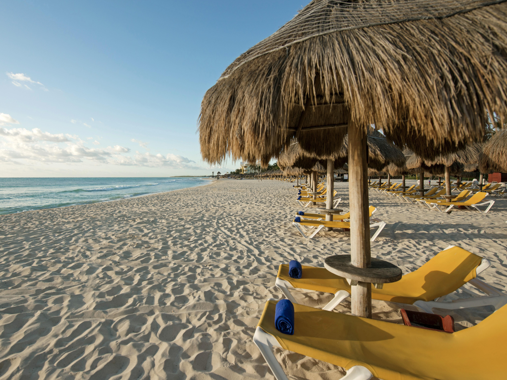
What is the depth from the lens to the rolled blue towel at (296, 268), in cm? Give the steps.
Edge pixels: (295, 260), (295, 278)
Real size across the view: about 17.8 cm
Size in pixels = 278 - 260 = 18 px
Focal length: about 250 px
Depth = focal length * real size / size in pixels = 250 * 17.8 / 18 = 247.2 cm
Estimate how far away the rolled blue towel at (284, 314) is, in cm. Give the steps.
Edge pixels: (284, 298), (284, 333)
Real size across the view: about 21.3 cm
Size in pixels = 333 - 298 = 35 px
Depth = focal length * real size / size in pixels = 250 * 21.3 / 35 = 152.1 cm
